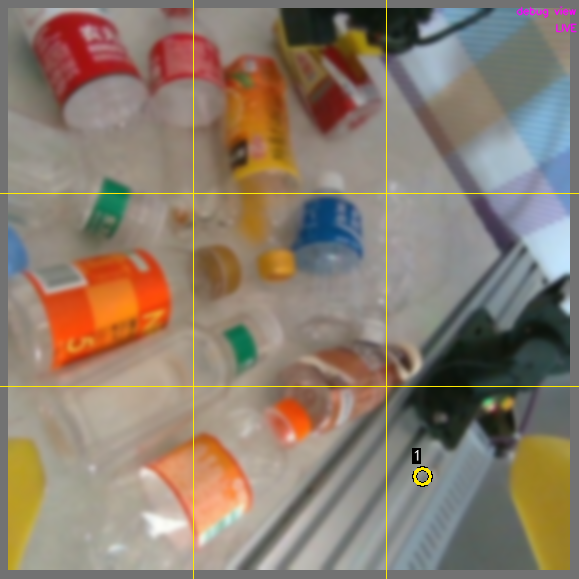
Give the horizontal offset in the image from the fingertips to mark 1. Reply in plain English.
5.6 inches right or so.
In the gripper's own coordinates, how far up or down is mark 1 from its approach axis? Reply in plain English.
11.1 inches down.
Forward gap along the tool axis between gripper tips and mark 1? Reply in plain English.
About 9.7 inches, forward only.
